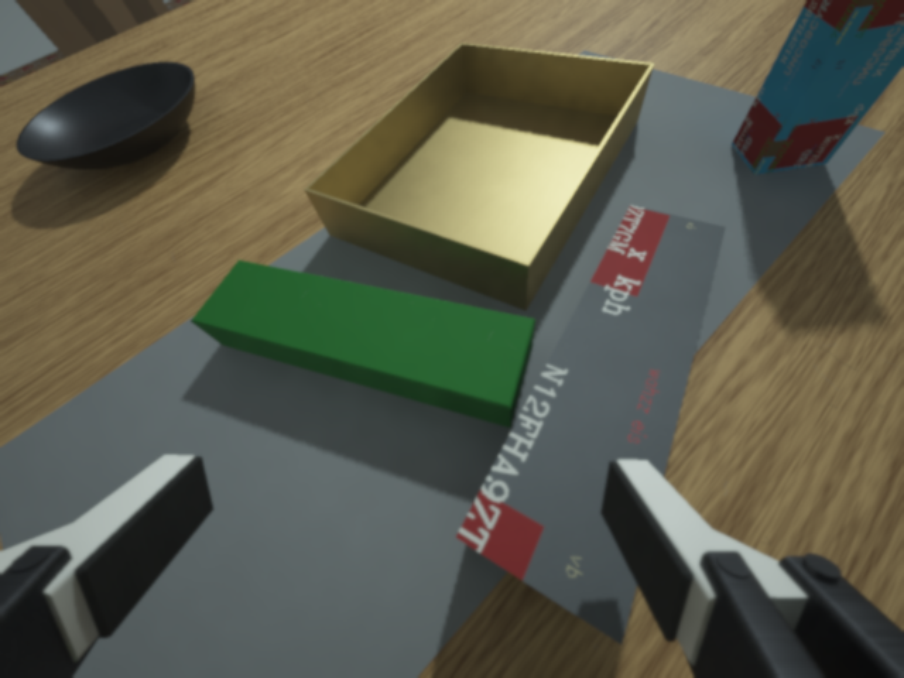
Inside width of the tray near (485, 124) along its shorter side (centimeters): 14
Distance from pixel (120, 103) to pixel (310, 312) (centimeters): 38
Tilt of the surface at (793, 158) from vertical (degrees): 0
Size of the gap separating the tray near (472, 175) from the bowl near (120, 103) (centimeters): 18
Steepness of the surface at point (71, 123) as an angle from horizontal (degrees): 44
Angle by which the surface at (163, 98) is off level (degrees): 34
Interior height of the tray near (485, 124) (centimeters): 3
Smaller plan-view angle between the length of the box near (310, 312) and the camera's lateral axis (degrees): 19
